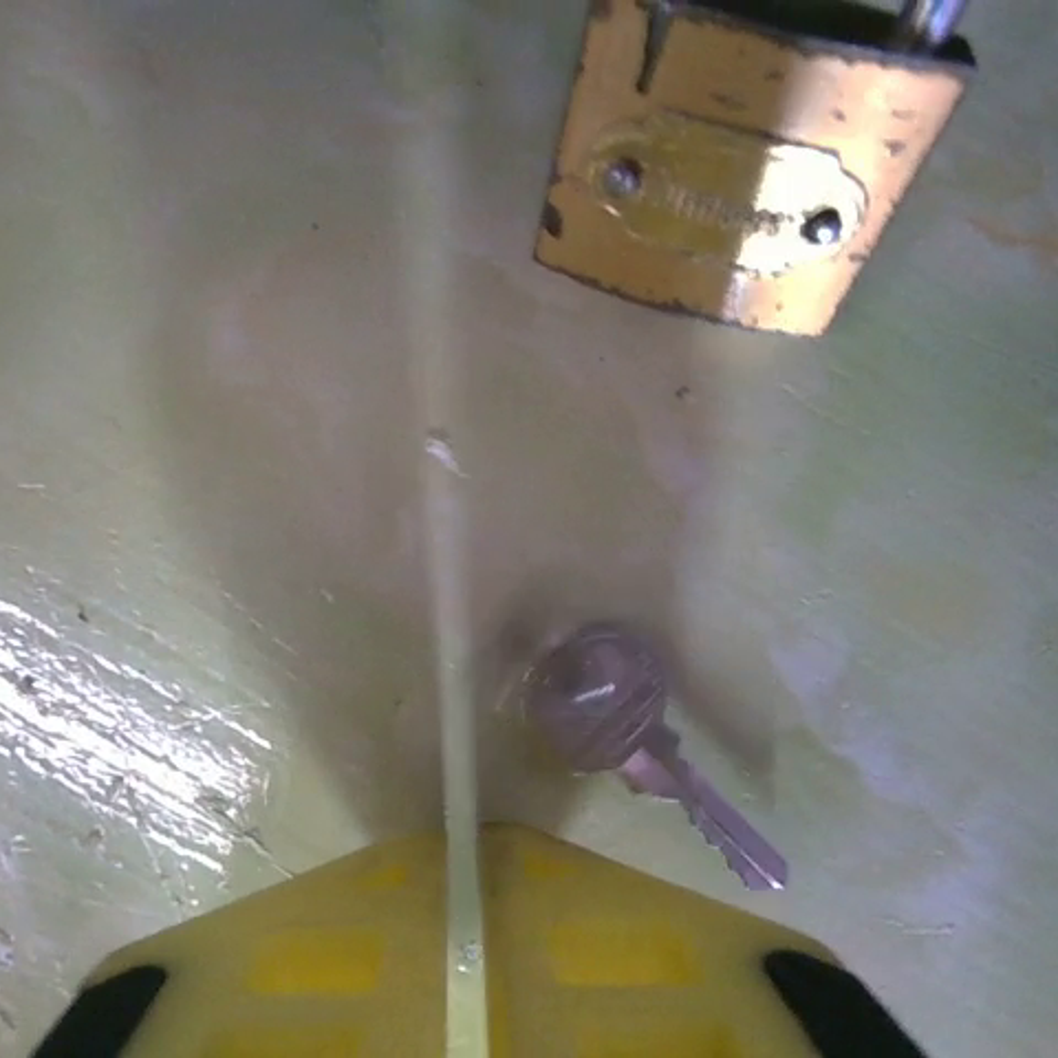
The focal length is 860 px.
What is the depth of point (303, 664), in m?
0.09
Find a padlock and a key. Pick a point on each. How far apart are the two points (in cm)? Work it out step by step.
Padlock: pixel (746, 142), depth ≈ 6.9 cm
Key: pixel (596, 695), depth ≈ 9.3 cm
Offset across the image ≈ 5.0 cm
Depth offset = 9.3 - 6.9 = 2.4 cm
Straight-line distance = √(offset across the image² + depth offset²) = √(5.0² + 2.4²) = 5.5 cm
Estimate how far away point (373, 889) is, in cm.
7.6
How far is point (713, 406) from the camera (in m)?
0.09
